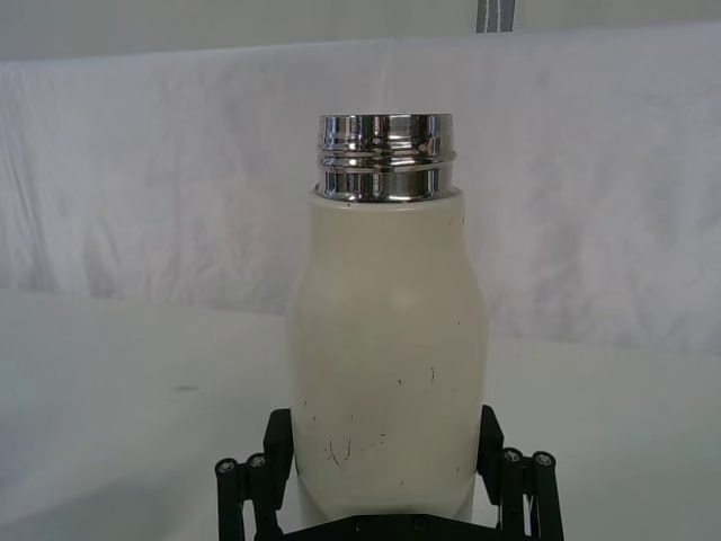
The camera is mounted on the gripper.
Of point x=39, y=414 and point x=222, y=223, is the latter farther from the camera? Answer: Yes.
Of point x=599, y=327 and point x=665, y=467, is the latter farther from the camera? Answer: No.
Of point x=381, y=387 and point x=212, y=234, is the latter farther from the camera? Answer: Yes.
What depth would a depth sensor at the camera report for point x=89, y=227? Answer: 63.1 centimetres.
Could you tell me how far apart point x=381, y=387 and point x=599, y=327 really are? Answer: 46.4 centimetres.
